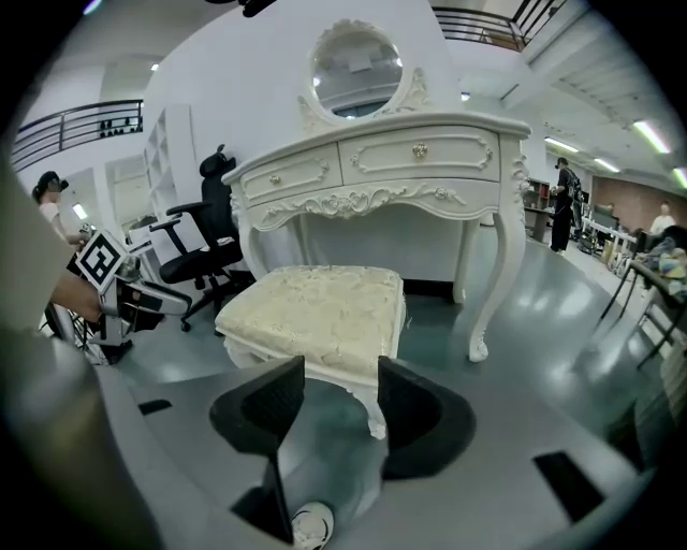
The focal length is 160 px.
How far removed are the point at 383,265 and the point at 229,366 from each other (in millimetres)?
976

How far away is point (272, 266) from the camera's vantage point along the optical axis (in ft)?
4.20

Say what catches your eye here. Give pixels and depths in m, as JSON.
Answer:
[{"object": "table", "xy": [375, 171], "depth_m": 0.359}, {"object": "stool", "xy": [316, 312], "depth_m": 0.253}]

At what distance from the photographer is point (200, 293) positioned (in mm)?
1190

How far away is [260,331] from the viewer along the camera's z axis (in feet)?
0.78

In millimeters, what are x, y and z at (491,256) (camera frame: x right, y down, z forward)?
(1487, -243, 1295)

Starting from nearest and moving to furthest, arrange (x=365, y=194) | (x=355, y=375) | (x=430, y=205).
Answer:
(x=355, y=375) < (x=430, y=205) < (x=365, y=194)

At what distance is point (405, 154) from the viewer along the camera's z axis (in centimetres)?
30.8

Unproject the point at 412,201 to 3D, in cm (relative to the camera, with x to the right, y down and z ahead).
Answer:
(16.9, -19.2, 35.5)

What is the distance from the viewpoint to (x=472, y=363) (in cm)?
49.5

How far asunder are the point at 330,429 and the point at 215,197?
4.776 ft

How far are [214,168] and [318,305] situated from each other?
53.32 inches

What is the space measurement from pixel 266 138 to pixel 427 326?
1.37m

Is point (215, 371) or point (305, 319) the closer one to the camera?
point (305, 319)

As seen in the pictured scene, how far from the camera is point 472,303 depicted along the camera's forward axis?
2.558 ft

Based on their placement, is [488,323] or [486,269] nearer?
[488,323]

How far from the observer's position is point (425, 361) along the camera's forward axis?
1.845 ft

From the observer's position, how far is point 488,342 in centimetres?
54.4
